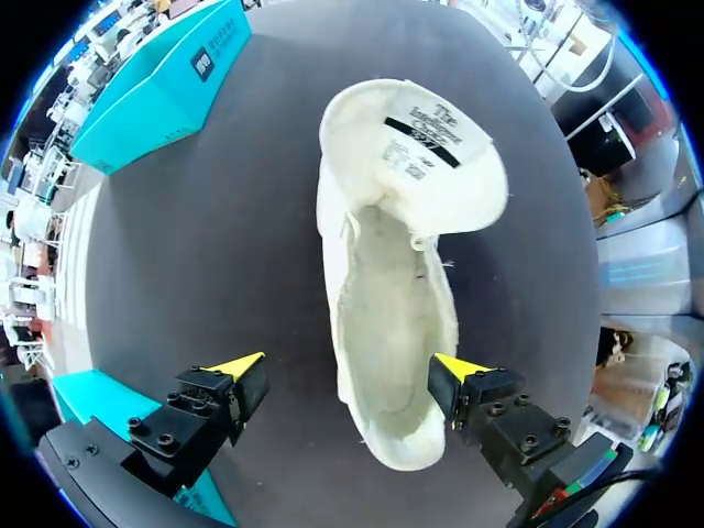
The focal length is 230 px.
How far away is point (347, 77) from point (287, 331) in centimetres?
35.4

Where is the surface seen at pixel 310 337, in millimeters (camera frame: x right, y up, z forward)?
(-38, -67, 221)

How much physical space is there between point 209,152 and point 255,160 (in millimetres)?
84

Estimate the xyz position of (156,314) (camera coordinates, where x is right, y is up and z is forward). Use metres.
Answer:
(-0.256, -0.059, 0.227)

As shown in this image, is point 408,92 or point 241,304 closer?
point 408,92

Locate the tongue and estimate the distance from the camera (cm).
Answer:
(425,149), 8.6 cm

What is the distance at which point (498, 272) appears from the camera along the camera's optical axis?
0.733 ft

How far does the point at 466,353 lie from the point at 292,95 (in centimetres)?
40.0

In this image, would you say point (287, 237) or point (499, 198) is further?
point (287, 237)

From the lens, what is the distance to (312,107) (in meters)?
0.25

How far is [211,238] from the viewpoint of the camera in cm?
23.5

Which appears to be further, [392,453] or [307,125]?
[307,125]

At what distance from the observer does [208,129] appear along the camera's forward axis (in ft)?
0.84

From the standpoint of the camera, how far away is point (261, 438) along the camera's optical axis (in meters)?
0.21

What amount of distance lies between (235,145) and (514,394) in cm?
35.1

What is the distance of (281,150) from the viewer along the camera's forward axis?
0.804 ft

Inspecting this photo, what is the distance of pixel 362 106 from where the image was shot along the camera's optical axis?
0.07 meters

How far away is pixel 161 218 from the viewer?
241mm
